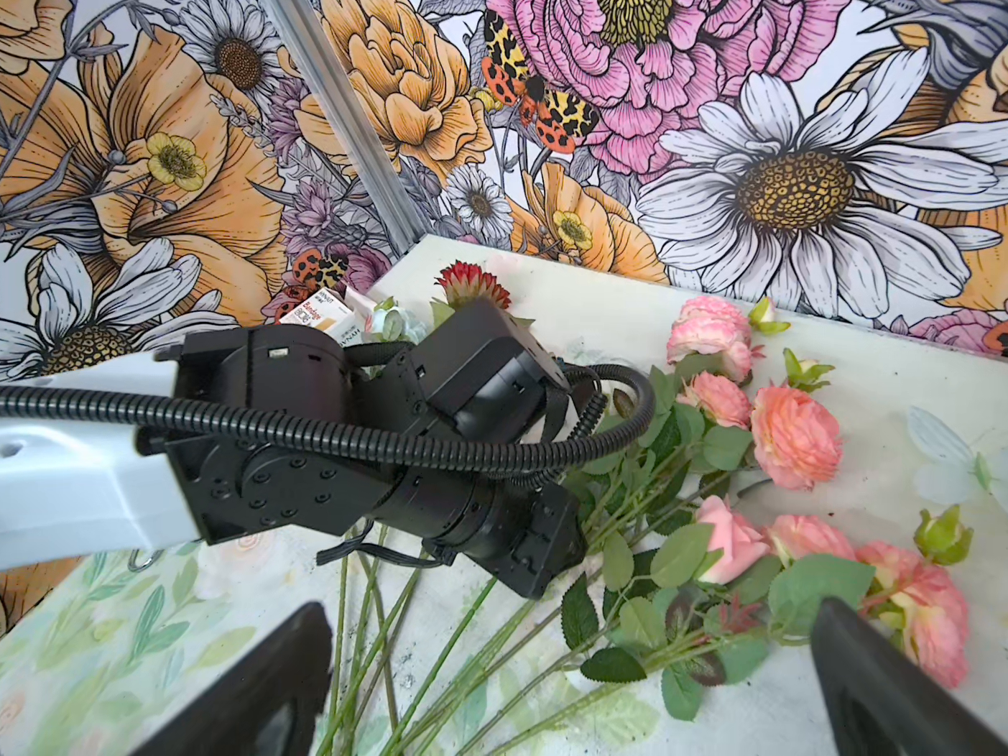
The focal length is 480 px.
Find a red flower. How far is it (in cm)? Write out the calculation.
Position in the image: (478, 281)
Edges: (437, 284), (500, 285)
Apparent span = √((500 − 437)² + (285 − 284)²) = 63 px
Actual span ≈ 7.6 cm
Distance from the camera = focal length × actual span / apparent span = 480 × 7.6 / 63 = 57.9 cm
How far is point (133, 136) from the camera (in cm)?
53.6
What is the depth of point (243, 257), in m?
0.651
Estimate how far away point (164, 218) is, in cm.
57.2
